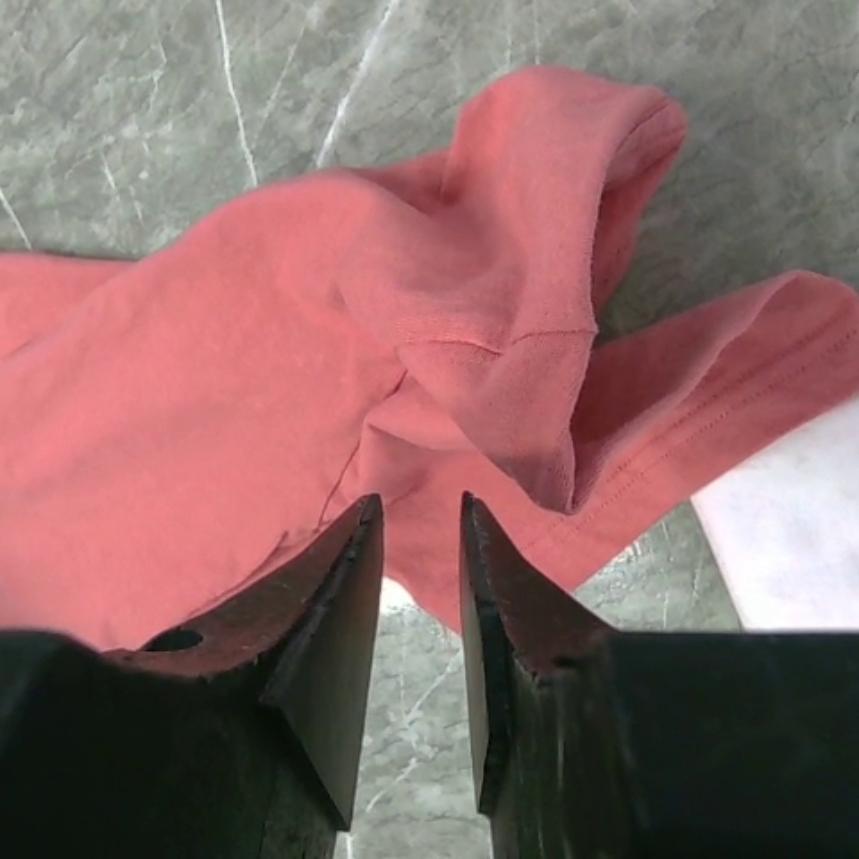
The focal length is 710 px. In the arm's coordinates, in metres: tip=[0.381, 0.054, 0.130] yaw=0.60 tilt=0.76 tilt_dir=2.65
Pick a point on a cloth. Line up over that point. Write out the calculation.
Cloth: at (101, 442)
Spot straight below the gripper: (557, 416)
Offset right in the image ≈ -0.211 m
Offset up in the image ≈ -0.027 m
Image right, in the arm's axes = (cos(yaw), sin(yaw)) = (cos(0.60), sin(0.60)) = (0.825, 0.565)
Image up, in the arm's axes = (-sin(yaw), cos(yaw)) = (-0.565, 0.825)
Move = offset right × image right + offset up × image up = -0.211 × (0.825, 0.565) + (-0.027) × (-0.565, 0.825) = (-0.159, -0.141) m
Goal = tip + move = (0.381, 0.054) + (-0.159, -0.141) = (0.222, -0.087) m
Length of the move = √((-0.159)² + (-0.141)²) = 0.213 m
Lined up before moving (within 0.02 m)? 0.213 ≥ 0.02, so no
